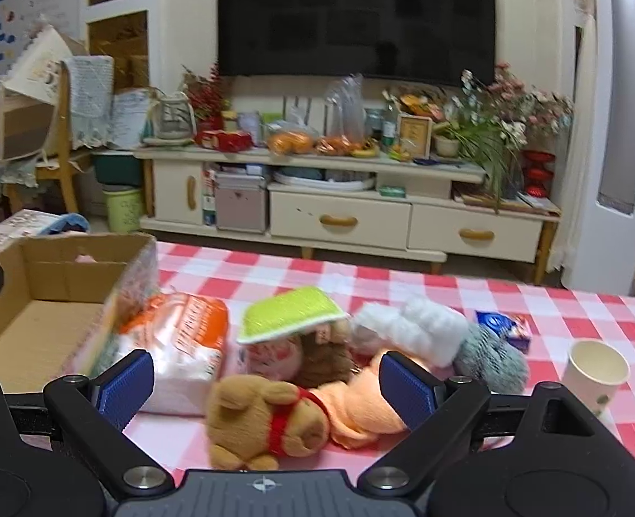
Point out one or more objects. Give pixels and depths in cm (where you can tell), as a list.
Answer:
- TV cabinet (347, 215): 141.4 cm
- green sponge (288, 319)
- open cardboard box (34, 316)
- red-checked tablecloth (514, 293)
- orange-and-white tissue pack (179, 343)
- small blue packet (504, 326)

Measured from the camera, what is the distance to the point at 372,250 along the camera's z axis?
4.712ft

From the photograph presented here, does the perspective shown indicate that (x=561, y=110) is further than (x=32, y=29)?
No

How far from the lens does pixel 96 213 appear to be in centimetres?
185.1

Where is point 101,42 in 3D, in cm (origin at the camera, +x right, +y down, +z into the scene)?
(-105.8, -109.3, 167.2)

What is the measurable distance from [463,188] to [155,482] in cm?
146.7

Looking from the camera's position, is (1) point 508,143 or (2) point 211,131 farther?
(2) point 211,131

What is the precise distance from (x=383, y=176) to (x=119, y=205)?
3.698 feet

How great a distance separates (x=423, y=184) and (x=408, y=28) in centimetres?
60.2

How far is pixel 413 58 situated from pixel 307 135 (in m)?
0.514

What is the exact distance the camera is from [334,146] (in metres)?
1.381

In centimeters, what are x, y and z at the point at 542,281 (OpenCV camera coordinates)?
(83.9, 8.4, 137.4)

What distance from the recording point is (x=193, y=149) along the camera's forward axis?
1.473m

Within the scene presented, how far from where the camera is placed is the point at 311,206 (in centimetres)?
142.9

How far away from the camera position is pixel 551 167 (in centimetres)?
140.2

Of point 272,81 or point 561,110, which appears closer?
point 561,110

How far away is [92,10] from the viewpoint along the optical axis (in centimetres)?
158.4

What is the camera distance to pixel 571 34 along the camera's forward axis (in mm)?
1232
